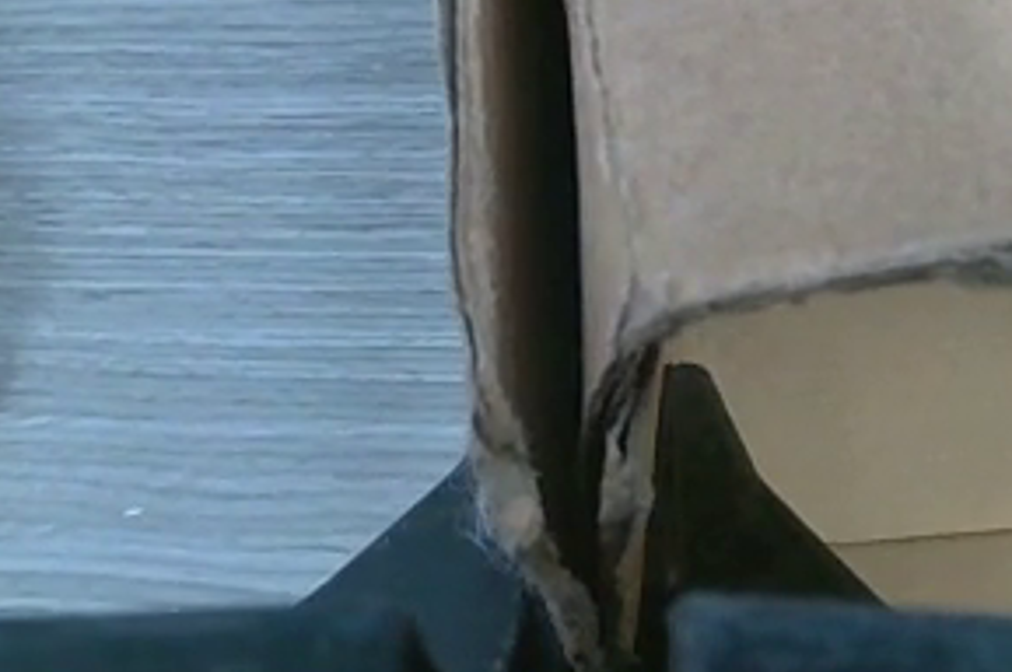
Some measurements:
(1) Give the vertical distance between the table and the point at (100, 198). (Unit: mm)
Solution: 0
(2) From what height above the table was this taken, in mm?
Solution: 262
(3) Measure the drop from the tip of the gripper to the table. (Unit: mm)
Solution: 115
